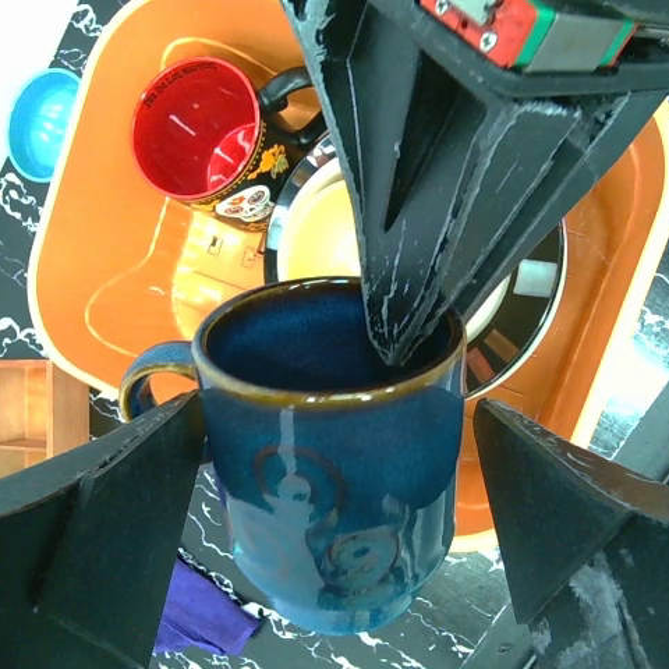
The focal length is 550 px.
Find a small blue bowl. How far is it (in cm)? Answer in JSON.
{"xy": [42, 110], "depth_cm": 57.9}
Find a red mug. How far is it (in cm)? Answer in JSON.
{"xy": [212, 145], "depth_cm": 46.8}
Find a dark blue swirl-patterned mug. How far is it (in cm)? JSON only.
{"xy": [333, 445], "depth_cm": 10.4}
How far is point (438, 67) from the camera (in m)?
0.095
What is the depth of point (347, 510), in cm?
11.2
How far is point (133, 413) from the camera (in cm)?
14.7
